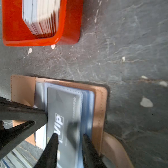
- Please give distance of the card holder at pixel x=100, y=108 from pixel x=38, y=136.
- ~10.7 cm
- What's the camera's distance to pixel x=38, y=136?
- ~13.4 cm
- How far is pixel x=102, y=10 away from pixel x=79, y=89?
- ~7.2 cm
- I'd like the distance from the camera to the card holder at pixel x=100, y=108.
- ~9.5 cm
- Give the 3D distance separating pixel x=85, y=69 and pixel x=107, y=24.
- ~4.3 cm
